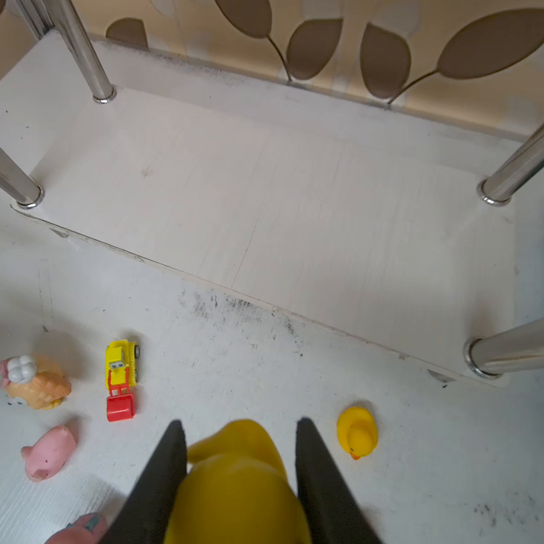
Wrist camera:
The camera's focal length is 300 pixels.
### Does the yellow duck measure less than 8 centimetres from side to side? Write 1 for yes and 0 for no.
1

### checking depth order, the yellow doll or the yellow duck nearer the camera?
The yellow doll.

